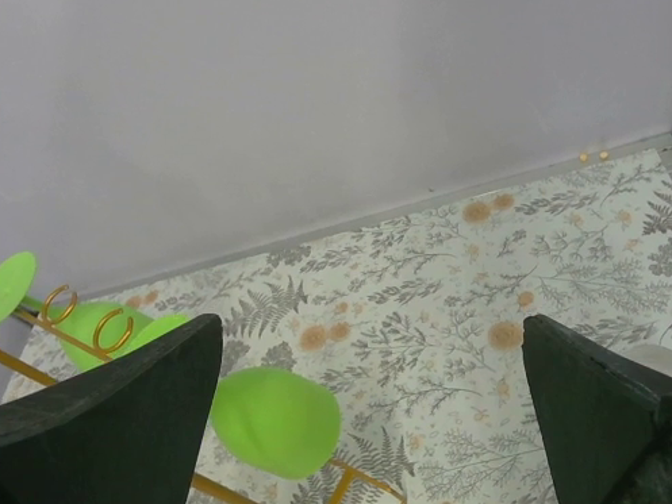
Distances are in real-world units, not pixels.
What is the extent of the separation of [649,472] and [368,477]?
52.8 cm

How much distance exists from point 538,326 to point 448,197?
2.222 ft

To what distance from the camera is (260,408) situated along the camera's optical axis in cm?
38.7

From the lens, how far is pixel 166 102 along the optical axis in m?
0.696

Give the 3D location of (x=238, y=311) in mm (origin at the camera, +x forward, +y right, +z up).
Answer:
(831, -150, -92)

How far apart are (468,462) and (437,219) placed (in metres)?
0.350

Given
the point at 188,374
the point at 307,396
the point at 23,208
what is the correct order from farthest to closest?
the point at 23,208, the point at 307,396, the point at 188,374

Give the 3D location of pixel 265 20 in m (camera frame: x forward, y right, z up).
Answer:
(0.605, -0.079, 0.261)

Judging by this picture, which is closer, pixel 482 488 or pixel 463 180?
pixel 482 488

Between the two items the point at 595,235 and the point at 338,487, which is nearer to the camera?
the point at 338,487

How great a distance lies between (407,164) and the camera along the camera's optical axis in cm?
76.9

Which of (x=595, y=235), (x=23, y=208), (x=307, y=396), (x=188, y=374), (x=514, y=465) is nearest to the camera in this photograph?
(x=188, y=374)

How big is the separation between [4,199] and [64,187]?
103mm

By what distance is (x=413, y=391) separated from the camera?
2.068 ft

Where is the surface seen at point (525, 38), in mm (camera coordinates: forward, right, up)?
(608, 223, 252)

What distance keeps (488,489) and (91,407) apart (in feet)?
1.749

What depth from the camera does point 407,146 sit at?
74.3 centimetres

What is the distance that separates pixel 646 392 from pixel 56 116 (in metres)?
0.787

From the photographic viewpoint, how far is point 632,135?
28.15 inches

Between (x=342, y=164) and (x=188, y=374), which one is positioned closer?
(x=188, y=374)

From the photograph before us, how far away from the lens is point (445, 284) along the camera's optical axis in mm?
699

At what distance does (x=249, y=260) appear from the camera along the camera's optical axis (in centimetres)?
89.2

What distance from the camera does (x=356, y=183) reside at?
801 mm
